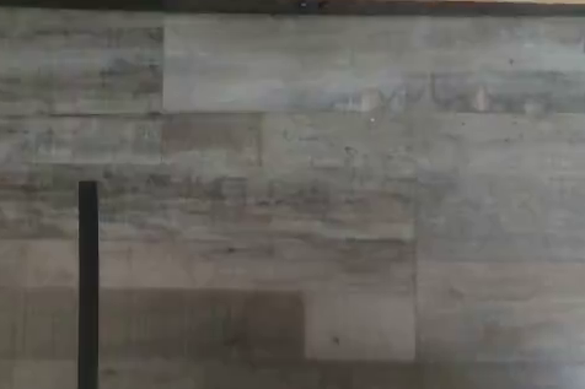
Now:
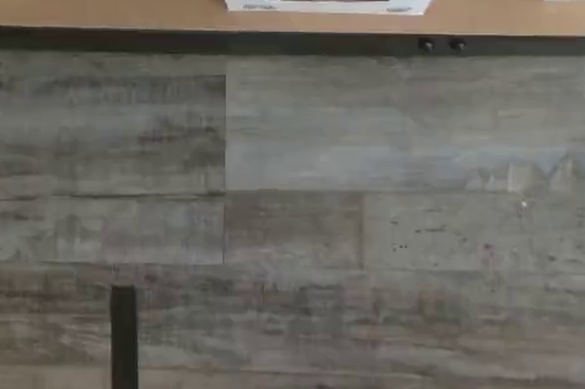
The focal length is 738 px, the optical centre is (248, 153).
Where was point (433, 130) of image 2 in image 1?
[311, 68]
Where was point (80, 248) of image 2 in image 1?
[55, 153]
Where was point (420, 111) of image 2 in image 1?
[302, 54]
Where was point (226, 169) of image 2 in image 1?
[163, 96]
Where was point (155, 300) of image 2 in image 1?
[111, 190]
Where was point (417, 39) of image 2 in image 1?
[295, 1]
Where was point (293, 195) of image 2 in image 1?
[212, 114]
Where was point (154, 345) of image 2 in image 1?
[110, 223]
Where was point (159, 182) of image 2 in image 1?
[114, 105]
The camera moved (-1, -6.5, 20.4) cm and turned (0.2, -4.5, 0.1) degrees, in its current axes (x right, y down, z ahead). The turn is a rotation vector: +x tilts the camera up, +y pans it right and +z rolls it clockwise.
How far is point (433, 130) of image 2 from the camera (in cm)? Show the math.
Match in image 1: (311, 68)
Lens distortion: small
Without the rotation = (311, 68) rotated by (-0.2, 4.5, -0.1) degrees = (370, 70)
Disparity in x = 370 − 433 = -63 px
Pixels from centre = 370 − 248 = 122 px
Depth = (focal length × move right − pixels from centre × move ahead) / disparity = (738 × (-1) − 122 × 20.4) / (-63) = (-738 − 2488.8) / (-63) = -3226.8 / (-63) = 51.2 cm
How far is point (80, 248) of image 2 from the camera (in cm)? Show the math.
Match in image 1: (55, 153)
Lens distortion: small
Without the rotation = (55, 153) rotated by (-0.2, 4.5, -0.1) degrees = (116, 156)
Disparity in y = 156 − 248 = -92 px
Pixels from centre = 156 − 153 = 3 px
Depth = (focal length × move down − pixels from centre × move ahead) / disparity = (738 × (-6.5) − 3 × 20.4) / (-92) = (-4797 − 61.2) / (-92) = -4858.2 / (-92) = 52.8 cm
